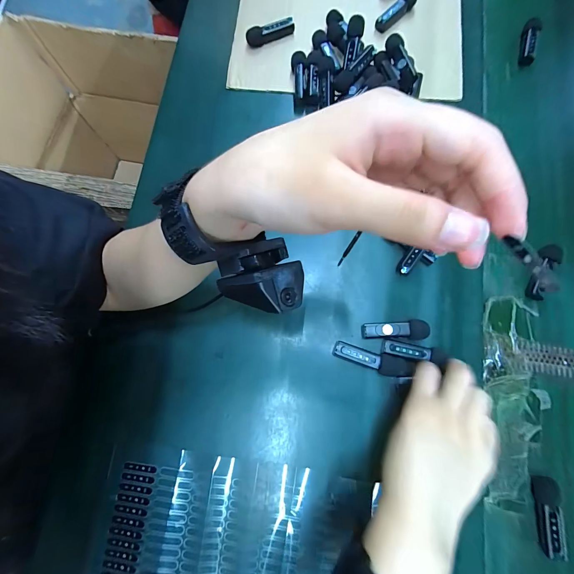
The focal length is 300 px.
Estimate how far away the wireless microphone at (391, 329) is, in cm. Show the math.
Edges: (361, 329), (430, 329)
Physical size parallel to the image plane: about 7.1 cm
Size in the image = 430 - 361 = 69 px
Depth = focal length * physical size / size in the image = 300 * 7.1 / 69 = 30.9 cm
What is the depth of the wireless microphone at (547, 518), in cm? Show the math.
Edges: (543, 475), (555, 560)
Physical size parallel to the image plane: about 7.8 cm
Size in the image = sqrt((555 - 543)^2 + (560 - 475)^2) = 86 px
Depth = focal length * physical size / size in the image = 300 * 7.8 / 86 = 27.2 cm
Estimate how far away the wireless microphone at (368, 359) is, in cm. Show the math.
Edges: (332, 349), (413, 371)
Physical size parallel to the image plane: about 8.5 cm
Size in the image = sqrt((413 - 332)^2 + (371 - 349)^2) = 84 px
Depth = focal length * physical size / size in the image = 300 * 8.5 / 84 = 30.4 cm
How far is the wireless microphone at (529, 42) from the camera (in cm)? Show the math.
Edges: (534, 17), (522, 68)
Physical size parallel to the image plane: about 6.9 cm
Size in the image = sqrt((534 - 522)^2 + (68 - 17)^2) = 52 px
Depth = focal length * physical size / size in the image = 300 * 6.9 / 52 = 39.8 cm
